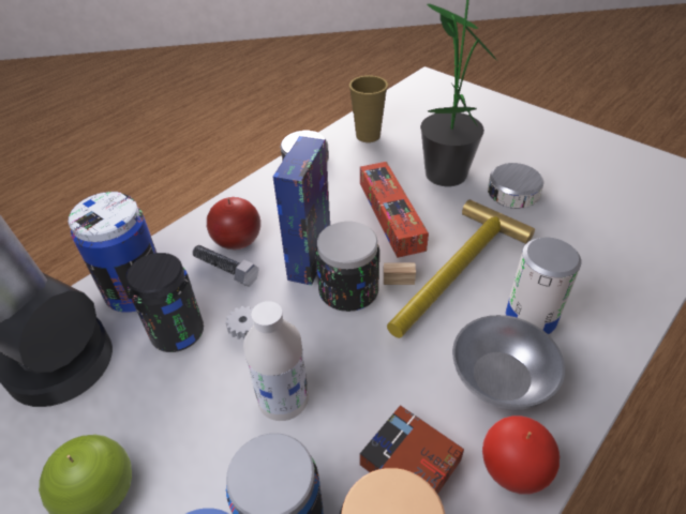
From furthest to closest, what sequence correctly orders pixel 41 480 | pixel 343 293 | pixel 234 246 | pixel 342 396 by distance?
pixel 234 246
pixel 343 293
pixel 342 396
pixel 41 480

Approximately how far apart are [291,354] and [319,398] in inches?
4.62

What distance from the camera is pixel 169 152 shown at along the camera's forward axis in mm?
2296

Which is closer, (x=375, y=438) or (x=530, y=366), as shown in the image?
(x=375, y=438)

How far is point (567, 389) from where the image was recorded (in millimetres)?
655

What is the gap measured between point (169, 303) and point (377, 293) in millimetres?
275

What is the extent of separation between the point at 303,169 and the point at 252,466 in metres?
0.342

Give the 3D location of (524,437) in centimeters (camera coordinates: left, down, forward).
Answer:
(-17.8, 17.7, 54.0)

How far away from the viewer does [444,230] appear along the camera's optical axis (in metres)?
0.856

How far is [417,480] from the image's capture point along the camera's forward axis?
0.454 meters

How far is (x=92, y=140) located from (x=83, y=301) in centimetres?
199.3

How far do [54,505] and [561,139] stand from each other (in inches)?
37.69

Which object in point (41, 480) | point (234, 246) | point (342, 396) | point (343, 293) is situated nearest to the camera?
point (41, 480)

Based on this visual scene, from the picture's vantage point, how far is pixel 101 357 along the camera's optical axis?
67.1 cm

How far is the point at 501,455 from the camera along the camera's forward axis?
0.539 metres

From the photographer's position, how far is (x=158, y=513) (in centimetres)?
56.5

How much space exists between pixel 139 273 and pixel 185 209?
56.91 inches

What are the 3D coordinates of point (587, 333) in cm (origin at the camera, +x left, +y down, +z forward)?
(-31.5, 9.9, 71.1)

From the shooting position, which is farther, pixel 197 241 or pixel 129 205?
pixel 197 241

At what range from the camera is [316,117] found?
2465mm

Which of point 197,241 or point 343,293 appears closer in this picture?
point 343,293

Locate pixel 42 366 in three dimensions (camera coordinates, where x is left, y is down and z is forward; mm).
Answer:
(329, 120, 604)

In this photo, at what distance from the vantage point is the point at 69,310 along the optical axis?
0.612 m
